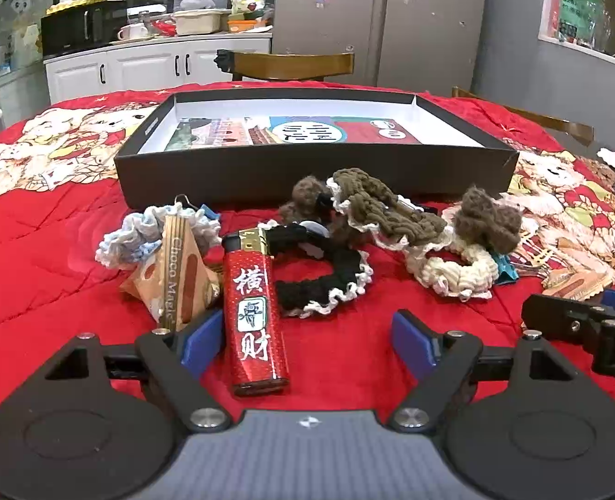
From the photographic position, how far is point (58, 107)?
474 millimetres

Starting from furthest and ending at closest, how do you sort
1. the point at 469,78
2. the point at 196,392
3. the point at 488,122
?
the point at 469,78 → the point at 488,122 → the point at 196,392

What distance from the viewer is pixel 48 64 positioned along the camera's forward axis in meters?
1.363

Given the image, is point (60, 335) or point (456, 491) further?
point (60, 335)

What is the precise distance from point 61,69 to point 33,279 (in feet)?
6.682

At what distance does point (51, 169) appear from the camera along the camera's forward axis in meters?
0.283

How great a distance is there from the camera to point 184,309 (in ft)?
0.452

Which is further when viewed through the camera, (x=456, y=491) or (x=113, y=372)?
(x=113, y=372)

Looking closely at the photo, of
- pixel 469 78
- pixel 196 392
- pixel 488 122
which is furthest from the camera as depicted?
pixel 469 78

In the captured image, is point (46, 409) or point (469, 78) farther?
point (469, 78)

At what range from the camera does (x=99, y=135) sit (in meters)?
0.356

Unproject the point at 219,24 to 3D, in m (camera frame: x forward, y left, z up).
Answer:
(1.546, 0.486, 1.221)

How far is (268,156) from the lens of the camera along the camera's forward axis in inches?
8.52

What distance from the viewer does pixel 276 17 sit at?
1140mm

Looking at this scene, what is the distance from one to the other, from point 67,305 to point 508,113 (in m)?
0.693

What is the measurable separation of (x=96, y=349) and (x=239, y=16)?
1.987m

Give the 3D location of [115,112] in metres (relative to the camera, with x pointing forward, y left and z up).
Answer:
(0.434, 0.291, 0.205)

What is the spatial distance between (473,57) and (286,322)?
1.628 m

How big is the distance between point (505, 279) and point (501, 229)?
33 millimetres

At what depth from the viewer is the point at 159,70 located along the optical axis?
151.6cm

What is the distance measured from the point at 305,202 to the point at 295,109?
0.791 ft

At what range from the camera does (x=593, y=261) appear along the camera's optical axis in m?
0.216

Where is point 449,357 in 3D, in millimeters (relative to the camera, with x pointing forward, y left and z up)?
(86, -39, -30)
